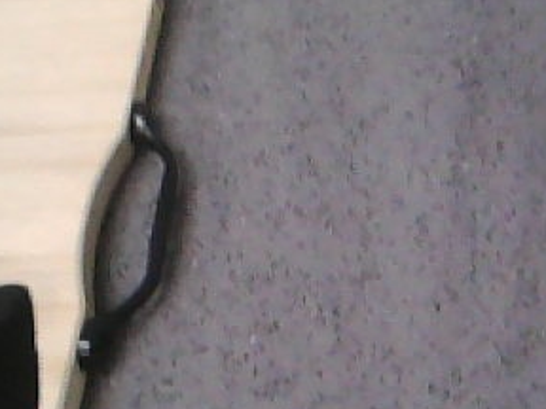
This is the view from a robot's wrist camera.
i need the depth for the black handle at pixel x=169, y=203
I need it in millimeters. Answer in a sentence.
The distance from the camera to the black handle at pixel x=169, y=203 is 352 millimeters.
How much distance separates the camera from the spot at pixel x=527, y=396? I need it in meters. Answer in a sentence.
From where the picture was taken, the spot at pixel x=527, y=396 is about 0.300 meters away.
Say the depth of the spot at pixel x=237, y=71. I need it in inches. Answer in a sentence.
The spot at pixel x=237, y=71 has a depth from the camera of 15.9 inches.
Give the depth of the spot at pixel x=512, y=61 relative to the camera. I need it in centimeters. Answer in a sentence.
The depth of the spot at pixel x=512, y=61 is 38.5 centimeters.
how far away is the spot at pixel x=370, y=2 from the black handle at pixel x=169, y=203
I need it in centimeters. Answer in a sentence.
The distance separating the black handle at pixel x=169, y=203 and the spot at pixel x=370, y=2 is roughly 14.0 centimeters.
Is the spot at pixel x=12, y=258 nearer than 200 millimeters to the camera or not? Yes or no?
no
